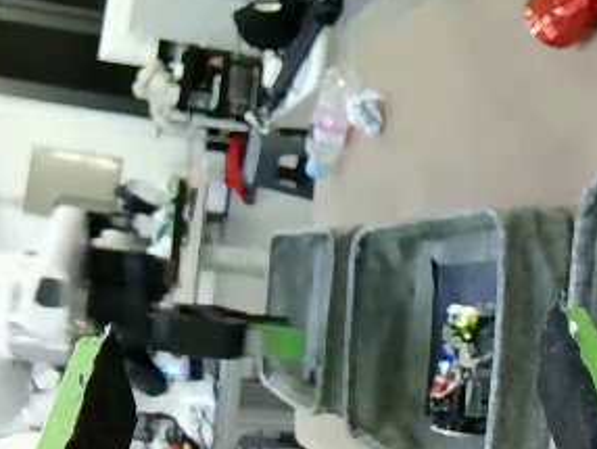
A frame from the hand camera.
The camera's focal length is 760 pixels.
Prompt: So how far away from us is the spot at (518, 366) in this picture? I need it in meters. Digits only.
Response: 0.518

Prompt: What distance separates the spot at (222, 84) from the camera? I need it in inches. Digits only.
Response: 165.2

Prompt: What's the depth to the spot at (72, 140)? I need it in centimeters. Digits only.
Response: 525.1

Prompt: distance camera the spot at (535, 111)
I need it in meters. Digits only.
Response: 0.635

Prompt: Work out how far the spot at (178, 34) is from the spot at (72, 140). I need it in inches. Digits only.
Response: 65.9

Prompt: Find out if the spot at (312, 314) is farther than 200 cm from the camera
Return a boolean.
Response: False

